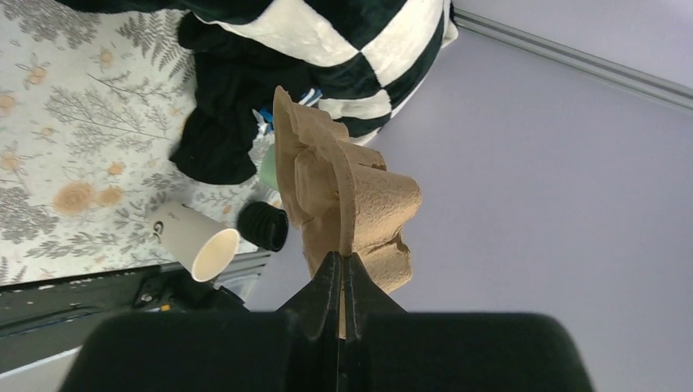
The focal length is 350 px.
**Question:** Less than 40 cm between the lens and the spot at pixel (431, 190)? Reply YES or NO.
**Answer:** NO

**Question:** What's the distance from my viewpoint to the black lid @ (263, 225)? Reply in plain English.
**Answer:** Approximately 71.8 cm.

**Question:** I'm trying to tell which is farther from the camera, the carrier @ (343, 192) or the cup @ (196, 241). Reply in plain English.
**Answer:** It's the cup.

**Question:** Along the viewing direction, how far away is the spot at pixel (618, 154)? Reply in plain English.
**Answer:** The depth is 74.7 cm.

